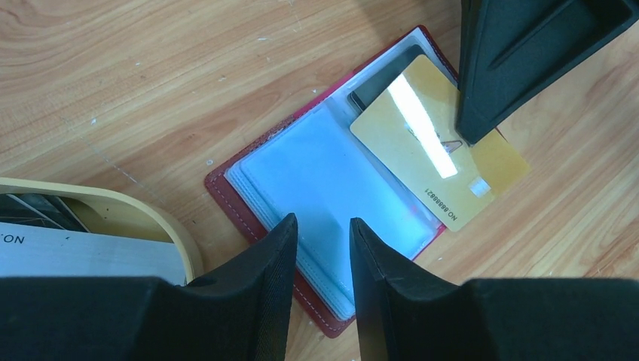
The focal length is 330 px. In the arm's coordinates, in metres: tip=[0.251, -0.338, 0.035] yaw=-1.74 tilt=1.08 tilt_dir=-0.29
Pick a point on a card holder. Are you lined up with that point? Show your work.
Card holder: pixel (324, 181)
Where the gripper would land if it went straight down: (315, 226)
Offset right in the picture ≈ 0.004 m
Offset up in the picture ≈ 0.024 m
Picture right, in the arm's axes = (cos(yaw), sin(yaw)) = (cos(-1.74), sin(-1.74)) = (-0.168, -0.986)
Picture up, in the arm's axes = (-sin(yaw), cos(yaw)) = (0.986, -0.168)
Move = offset right × picture right + offset up × picture up = 0.004 × (-0.168, -0.986) + 0.024 × (0.986, -0.168) = (0.023, -0.008) m
New position = tip + move = (0.251, -0.338) + (0.023, -0.008) = (0.274, -0.346) m
Distance to move = √(0.023² + (-0.008)²) = 0.024 m
Lined up (within 0.02 m)? 0.024 ≥ 0.02, so no
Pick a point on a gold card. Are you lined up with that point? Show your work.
Gold card: pixel (422, 144)
Where the gripper would land if it went straight down: (315, 226)
Offset right in the picture ≈ 0.054 m
Offset up in the picture ≈ 0.045 m
Picture right, in the arm's axes = (cos(yaw), sin(yaw)) = (cos(-1.74), sin(-1.74)) = (-0.168, -0.986)
Picture up, in the arm's axes = (-sin(yaw), cos(yaw)) = (0.986, -0.168)
Move = offset right × picture right + offset up × picture up = 0.054 × (-0.168, -0.986) + 0.045 × (0.986, -0.168) = (0.035, -0.061) m
New position = tip + move = (0.251, -0.338) + (0.035, -0.061) = (0.286, -0.399) m
Distance to move = √(0.035² + (-0.061)²) = 0.070 m
Lined up (within 0.02 m)? 0.070 ≥ 0.02, so no
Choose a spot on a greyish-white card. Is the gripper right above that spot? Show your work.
Greyish-white card: pixel (83, 252)
Where the gripper would land if it went straight down: (315, 226)
Offset right in the picture ≈ -0.095 m
Offset up in the picture ≈ -0.014 m
Picture right, in the arm's axes = (cos(yaw), sin(yaw)) = (cos(-1.74), sin(-1.74)) = (-0.168, -0.986)
Picture up, in the arm's axes = (-sin(yaw), cos(yaw)) = (0.986, -0.168)
Move = offset right × picture right + offset up × picture up = -0.095 × (-0.168, -0.986) + (-0.014) × (0.986, -0.168) = (0.002, 0.096) m
New position = tip + move = (0.251, -0.338) + (0.002, 0.096) = (0.253, -0.242) m
Distance to move = √(0.002² + 0.096²) = 0.096 m
Lined up (within 0.02 m)? 0.096 ≥ 0.02, so no
